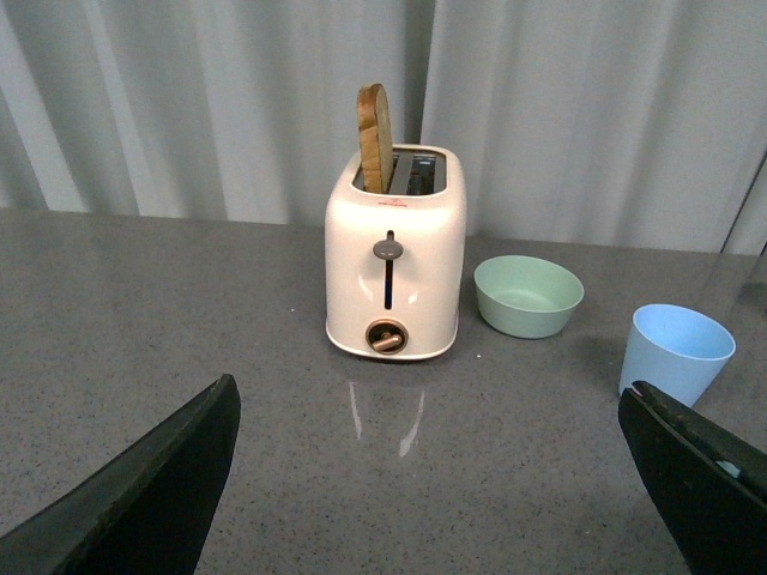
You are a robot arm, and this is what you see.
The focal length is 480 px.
> how far is the hand from the bread slice at the finger tips
(Unit: millimetres)
Roughly 365 mm
> How far ahead of the fingertips is the cream toaster, measured along the gripper's pointing direction, in millimetres?
Roughly 275 mm
